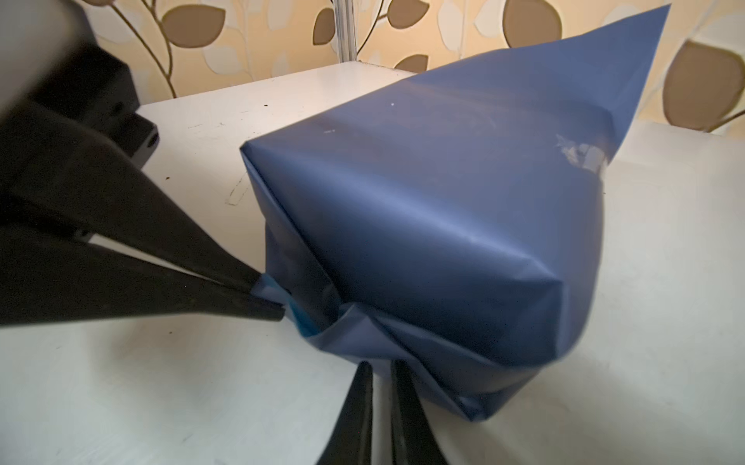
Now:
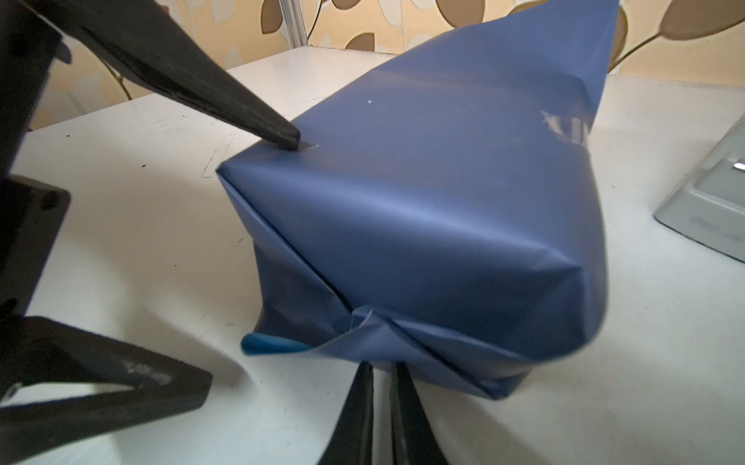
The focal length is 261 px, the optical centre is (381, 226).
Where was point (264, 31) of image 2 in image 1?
[315, 43]
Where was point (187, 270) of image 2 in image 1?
[184, 343]
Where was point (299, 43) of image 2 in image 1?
[348, 58]
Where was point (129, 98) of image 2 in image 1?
[174, 96]
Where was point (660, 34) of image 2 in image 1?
out of view
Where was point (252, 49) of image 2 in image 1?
[301, 59]
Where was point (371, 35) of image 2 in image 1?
[425, 57]
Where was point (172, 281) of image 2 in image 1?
[162, 357]
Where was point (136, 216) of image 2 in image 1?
hidden
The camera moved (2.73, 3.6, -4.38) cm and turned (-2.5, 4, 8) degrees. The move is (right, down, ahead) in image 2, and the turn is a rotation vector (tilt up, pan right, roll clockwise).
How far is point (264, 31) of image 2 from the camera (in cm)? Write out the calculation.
Same point in image 1: (315, 43)
Lens distortion: small, but non-square pixels can throw off triangulation
Depth by eye ~ 63.9 cm
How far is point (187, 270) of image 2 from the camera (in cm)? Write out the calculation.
Same point in image 1: (184, 343)
Lens distortion: small
Corrected for the turn = (184, 343) rotated by (2.5, -4, -8) degrees = (177, 364)
Parallax in y = 364 - 270 = 94 px
Pixels from centre = 364 - 226 = 138 px
Depth = (focal length * move down - pixels from centre * move ahead) / parallax = (261 * 3.6 - 138 * (-4.38)) / 94 = (939.6 - (-604.44)) / 94 = 1544.04 / 94 = 16.4 cm
